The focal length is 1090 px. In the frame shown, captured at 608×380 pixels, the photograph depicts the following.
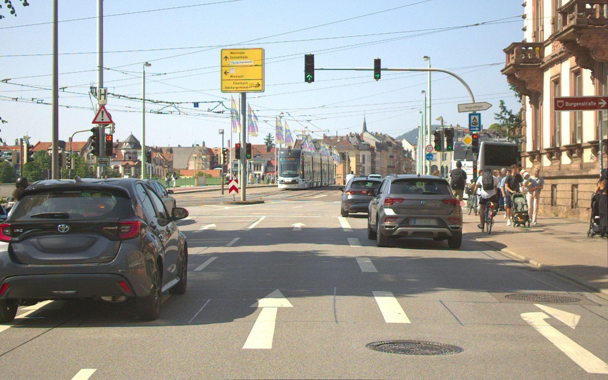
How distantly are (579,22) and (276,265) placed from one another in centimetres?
1729

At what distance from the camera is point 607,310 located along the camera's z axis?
12396mm

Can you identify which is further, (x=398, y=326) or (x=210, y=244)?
(x=210, y=244)

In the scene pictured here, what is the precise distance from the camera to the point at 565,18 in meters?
38.3

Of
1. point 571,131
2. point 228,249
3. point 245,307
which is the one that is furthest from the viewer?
point 571,131

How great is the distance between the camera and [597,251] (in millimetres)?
20751

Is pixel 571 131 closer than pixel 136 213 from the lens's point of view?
No

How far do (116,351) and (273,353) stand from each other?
1.34 meters

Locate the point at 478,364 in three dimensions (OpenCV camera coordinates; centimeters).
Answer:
(141, 142, 870)

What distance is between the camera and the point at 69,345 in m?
9.45

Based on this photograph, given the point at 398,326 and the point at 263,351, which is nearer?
the point at 263,351

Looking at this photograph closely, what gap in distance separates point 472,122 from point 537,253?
23677 mm

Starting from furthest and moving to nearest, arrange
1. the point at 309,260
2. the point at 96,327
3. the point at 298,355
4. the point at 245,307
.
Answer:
the point at 309,260
the point at 245,307
the point at 96,327
the point at 298,355

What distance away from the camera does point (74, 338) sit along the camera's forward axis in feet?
32.4

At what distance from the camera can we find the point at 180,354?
9013 mm

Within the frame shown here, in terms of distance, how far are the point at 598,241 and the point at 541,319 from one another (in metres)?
12.9

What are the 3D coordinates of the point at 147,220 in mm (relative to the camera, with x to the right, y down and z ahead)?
(-1531, 342, 10757)

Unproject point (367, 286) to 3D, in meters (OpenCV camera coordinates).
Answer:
(0.89, 1.34, 14.63)

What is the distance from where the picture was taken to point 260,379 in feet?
25.7

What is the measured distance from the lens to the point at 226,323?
11.0 meters

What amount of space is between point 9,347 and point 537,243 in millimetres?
16179

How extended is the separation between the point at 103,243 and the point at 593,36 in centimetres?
2291

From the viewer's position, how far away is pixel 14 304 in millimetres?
10493
